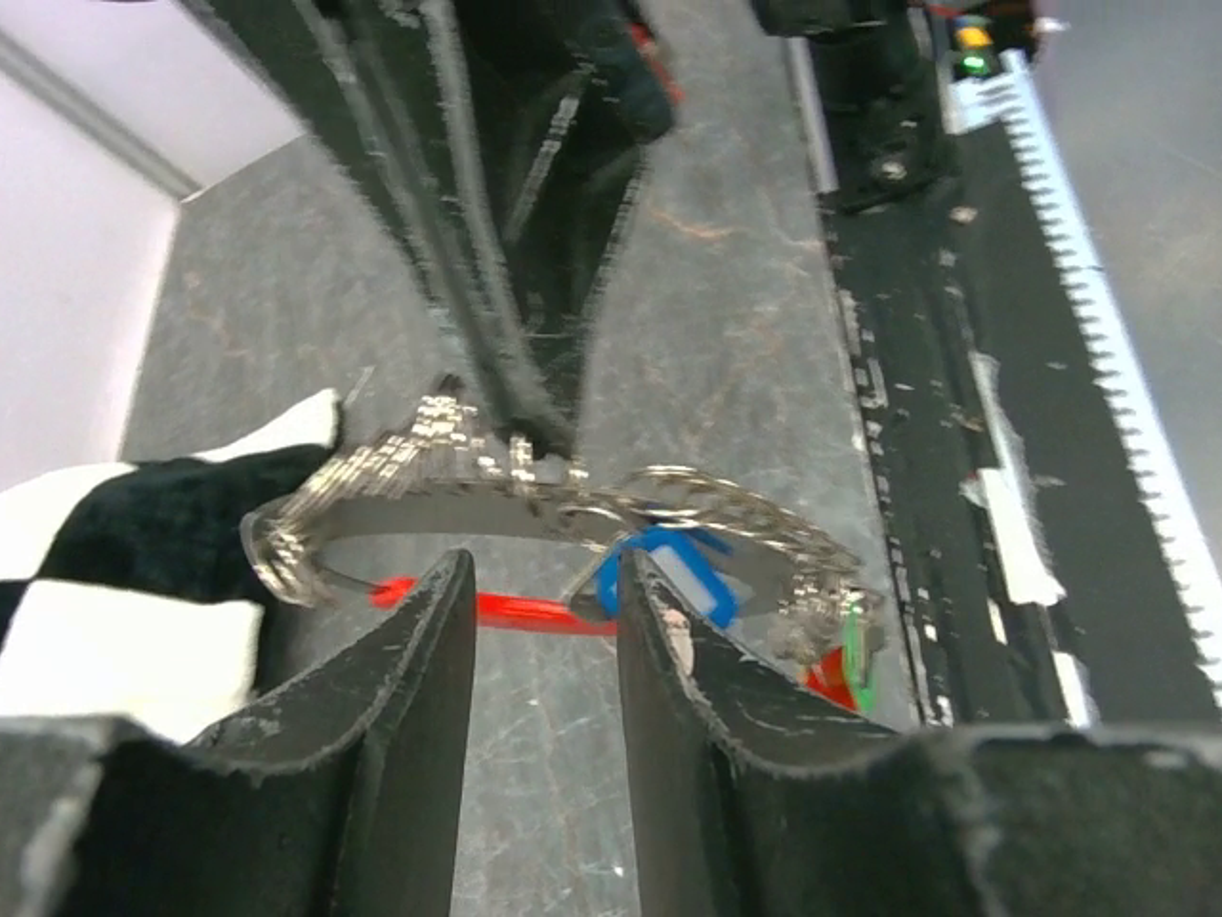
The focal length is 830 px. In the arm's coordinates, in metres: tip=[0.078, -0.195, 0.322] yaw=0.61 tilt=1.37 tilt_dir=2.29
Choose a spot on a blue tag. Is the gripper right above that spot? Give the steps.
Blue tag: pixel (673, 545)
Spot straight below the gripper: (881, 750)
Error right in the image ≈ 0.014 m (as if seen from straight overhead; perspective puts the point's pixel left of the landing spot)
Error up in the image ≈ 0.008 m
Image right, in the arm's axes = (cos(yaw), sin(yaw)) = (cos(0.61), sin(0.61)) = (0.820, 0.573)
Image up, in the arm's axes = (-sin(yaw), cos(yaw)) = (-0.573, 0.820)
Move = error right × image right + error up × image up = 0.014 × (0.820, 0.573) + 0.008 × (-0.573, 0.820) = (0.007, 0.015) m
New position = tip + move = (0.078, -0.195) + (0.007, 0.015) = (0.085, -0.180) m
Distance to move = √(0.007² + 0.015²) = 0.017 m
Lined up (within 0.02 m)? 0.017 < 0.02, so yes
